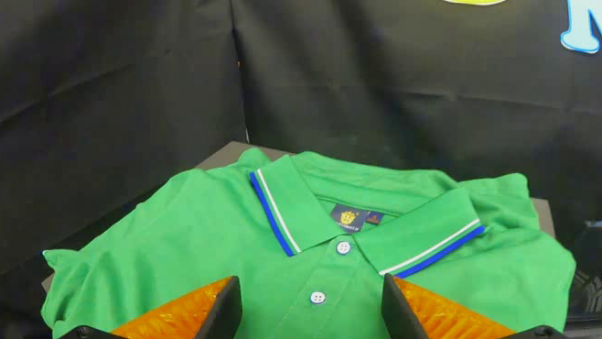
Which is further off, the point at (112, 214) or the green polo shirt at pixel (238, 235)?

I'd go with the point at (112, 214).

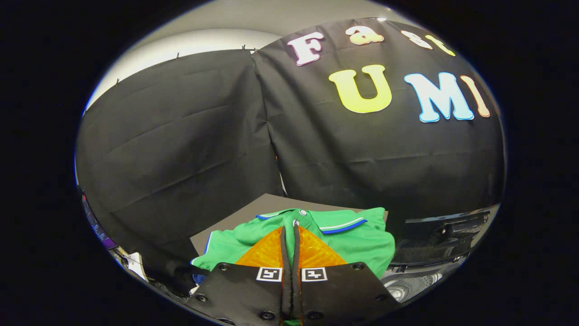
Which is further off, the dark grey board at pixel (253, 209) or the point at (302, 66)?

I'd go with the point at (302, 66).

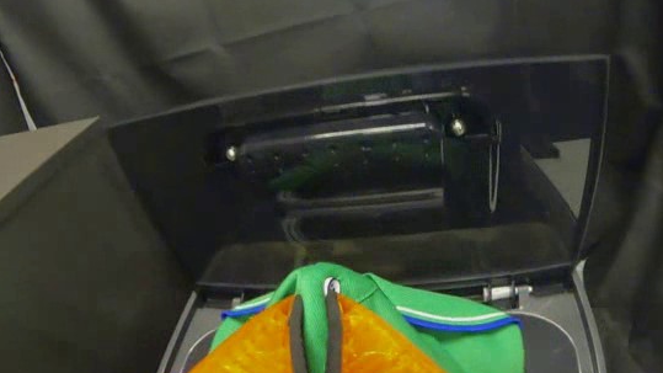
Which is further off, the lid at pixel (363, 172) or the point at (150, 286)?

I'd go with the point at (150, 286).

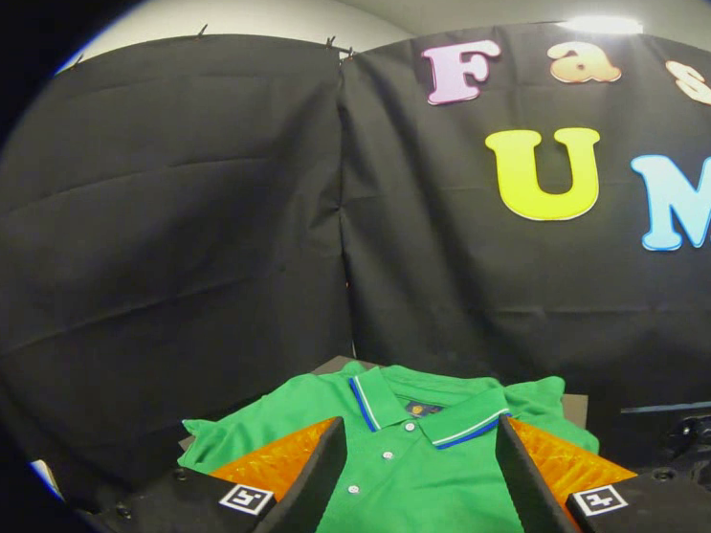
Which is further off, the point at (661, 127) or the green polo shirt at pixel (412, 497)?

I'd go with the point at (661, 127).

